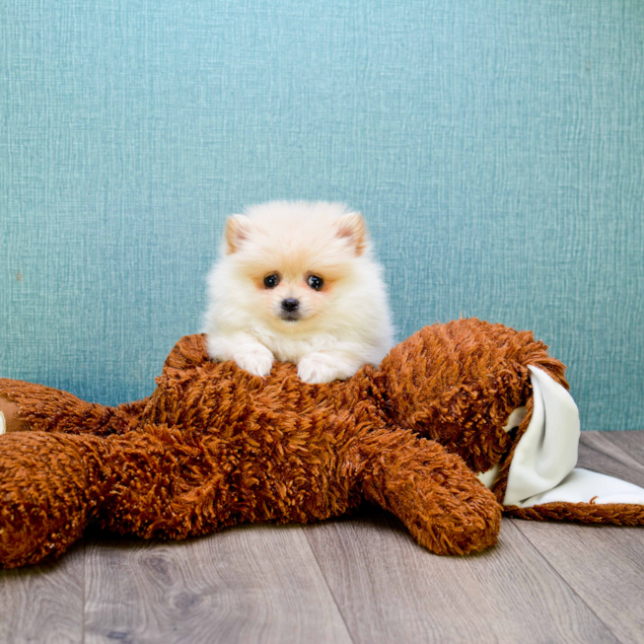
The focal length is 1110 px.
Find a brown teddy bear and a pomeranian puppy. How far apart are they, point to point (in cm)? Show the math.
Brown teddy bear: at (291, 448), depth: about 86.5 cm
Pomeranian puppy: at (299, 292), depth: about 90.9 cm
Difference across the image: about 12.2 cm
Depth difference = 90.9 - 86.5 = 4.4 cm
Total distance = sqrt(difference across the image^2 + depth difference^2) = sqrt(12.2^2 + 4.4^2) = 13.0 cm
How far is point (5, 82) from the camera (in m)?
1.040
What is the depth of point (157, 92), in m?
1.058
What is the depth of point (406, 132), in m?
1.094
